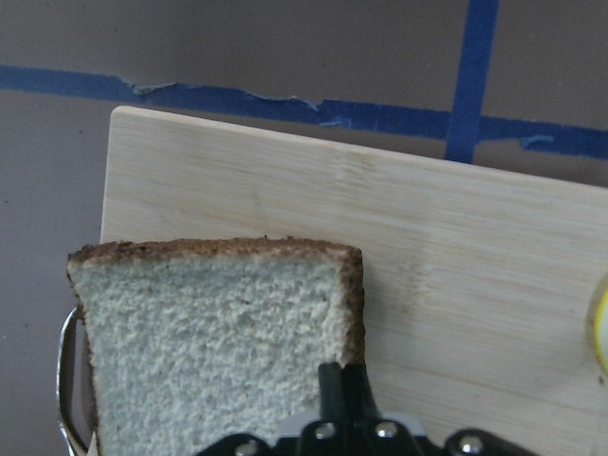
[request] Say the depth of the surface at (172,37).
[1] 17.8 cm [2] 11.6 cm
[reply] [1]
[request] please estimate depth for the surface at (586,314)
[1] 9.3 cm [2] 5.7 cm [3] 15.2 cm [4] 3.5 cm
[reply] [3]
[request] Checking: how far is the surface at (593,405) from my camera right now?
[1] 27.5 cm [2] 48.6 cm [3] 15.6 cm
[reply] [3]
[request] How far is the surface at (154,243) from where the picture was taken?
[1] 17.1 cm [2] 8.3 cm [3] 4.1 cm
[reply] [1]
